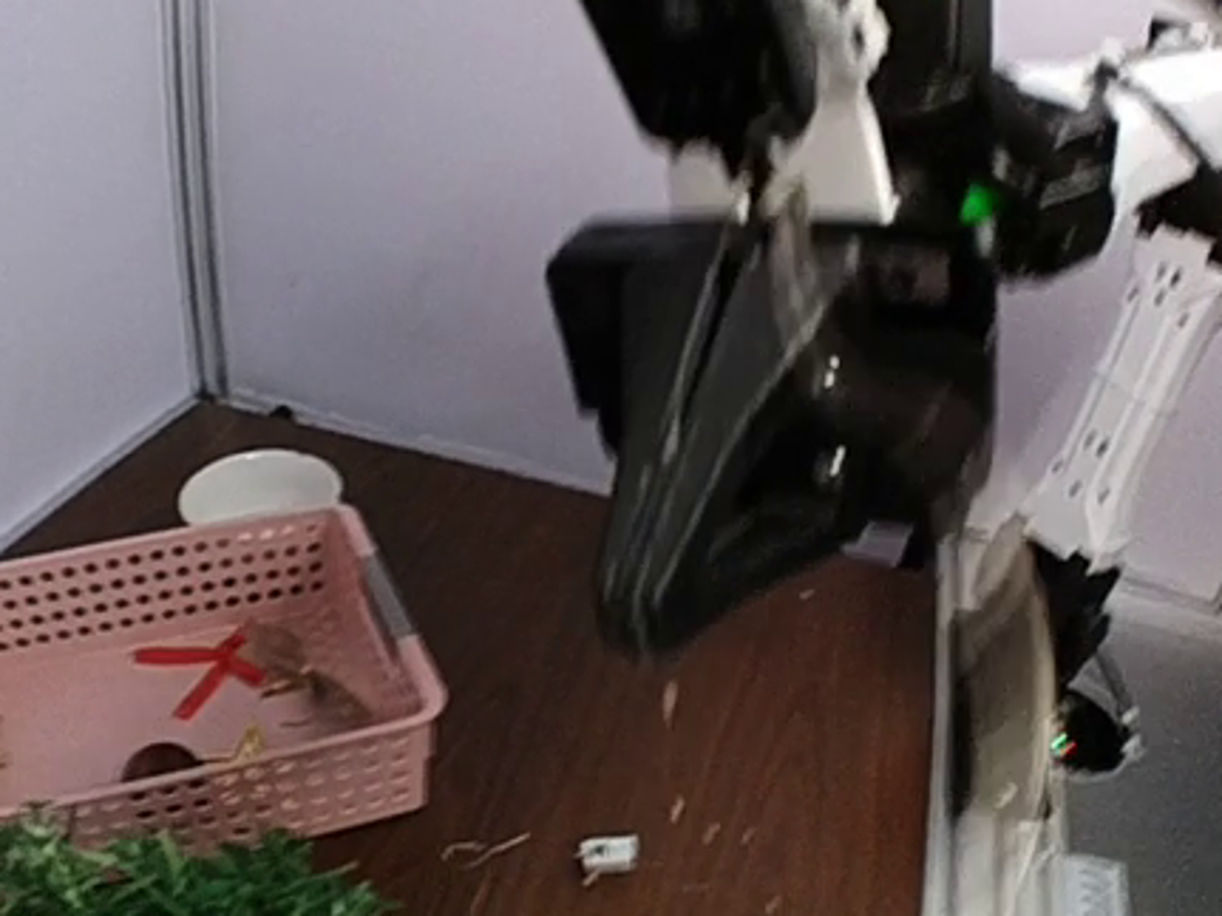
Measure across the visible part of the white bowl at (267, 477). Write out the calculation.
Actual span: about 11.5 cm
Edge pixels: (180, 493), (334, 473)
Apparent span = sqrt((334 - 180)^2 + (493 - 473)^2) = 155 px
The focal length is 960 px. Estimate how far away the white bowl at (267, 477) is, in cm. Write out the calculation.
Distance = focal length * actual span / apparent span = 960 * 11.5 / 155 = 71.2 cm
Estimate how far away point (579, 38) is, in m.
0.68
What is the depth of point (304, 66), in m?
0.77
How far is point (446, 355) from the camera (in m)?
0.87
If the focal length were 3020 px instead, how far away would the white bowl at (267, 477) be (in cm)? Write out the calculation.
Distance = focal length * actual span / apparent span = 3020 * 11.5 / 155 = 224.1 cm
